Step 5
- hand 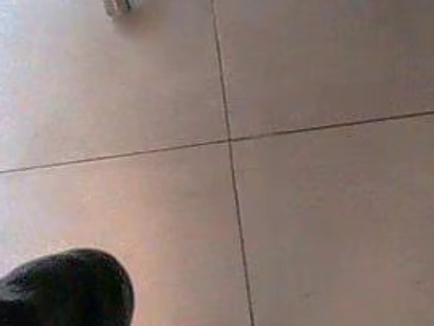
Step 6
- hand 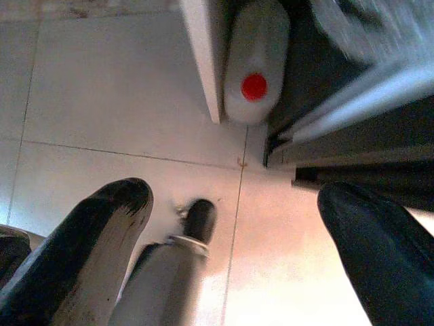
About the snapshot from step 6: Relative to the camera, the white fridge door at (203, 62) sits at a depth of 31cm.
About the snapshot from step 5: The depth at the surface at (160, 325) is 66cm.
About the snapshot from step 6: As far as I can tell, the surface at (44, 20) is 72cm from the camera.
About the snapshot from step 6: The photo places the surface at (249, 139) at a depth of 66cm.
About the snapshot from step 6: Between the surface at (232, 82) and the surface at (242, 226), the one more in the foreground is the surface at (232, 82).
